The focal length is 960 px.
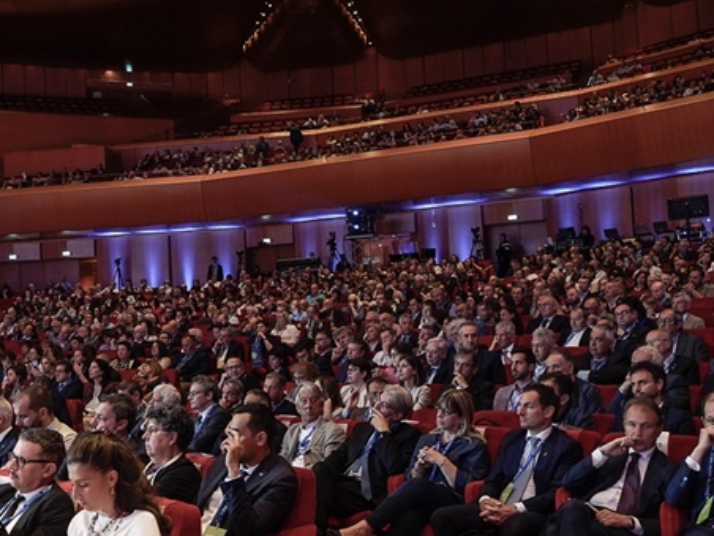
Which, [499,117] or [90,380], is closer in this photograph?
[90,380]

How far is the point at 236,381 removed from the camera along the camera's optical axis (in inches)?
180

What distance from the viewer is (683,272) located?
764 centimetres

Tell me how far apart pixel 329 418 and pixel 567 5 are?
1427 cm

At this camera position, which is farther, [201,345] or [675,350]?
[201,345]

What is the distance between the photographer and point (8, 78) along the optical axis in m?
17.8

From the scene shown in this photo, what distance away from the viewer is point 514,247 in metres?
12.2

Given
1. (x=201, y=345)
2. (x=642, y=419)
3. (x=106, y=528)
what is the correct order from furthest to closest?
(x=201, y=345) → (x=642, y=419) → (x=106, y=528)

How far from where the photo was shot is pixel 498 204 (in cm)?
1446

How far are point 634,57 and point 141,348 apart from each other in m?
11.2

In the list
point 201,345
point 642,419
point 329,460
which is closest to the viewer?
point 642,419

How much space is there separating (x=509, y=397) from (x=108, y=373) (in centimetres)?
253

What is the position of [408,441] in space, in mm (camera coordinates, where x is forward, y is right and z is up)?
(3629, 180, -657)

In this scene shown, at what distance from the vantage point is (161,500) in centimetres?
202

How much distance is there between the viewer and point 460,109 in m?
15.7

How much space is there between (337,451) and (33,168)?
44.6 ft

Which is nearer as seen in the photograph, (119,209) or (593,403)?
(593,403)

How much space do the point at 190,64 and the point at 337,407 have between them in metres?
15.2

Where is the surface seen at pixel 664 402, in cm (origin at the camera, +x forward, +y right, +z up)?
(399, 120, -54)

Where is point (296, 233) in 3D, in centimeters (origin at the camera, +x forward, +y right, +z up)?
(1530, -102, 54)

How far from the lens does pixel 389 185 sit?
44.7ft

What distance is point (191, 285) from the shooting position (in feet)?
44.1

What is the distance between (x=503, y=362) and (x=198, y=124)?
14.4 meters
